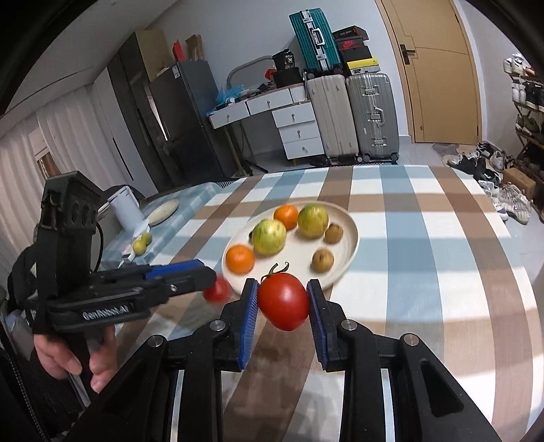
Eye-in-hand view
Q: When you look at this picture and think about how far things are from the camera, which would you say is nearer, pixel (139, 249) or pixel (181, 245)?
A: pixel (181, 245)
Q: From where this photo was taken, how far away is pixel (266, 71)?
A: about 168.7 centimetres
Q: whether pixel (442, 237) is farther from the viewer than pixel (207, 130)
(yes/no)
A: no
Q: Compute the depth of pixel (344, 339) in camera coordinates.
A: about 7.0 centimetres
Q: Estimate depth: pixel (354, 128).
A: about 148.6 centimetres
Q: how far away is pixel (344, 339) from pixel (139, 249)
A: about 80.2 centimetres
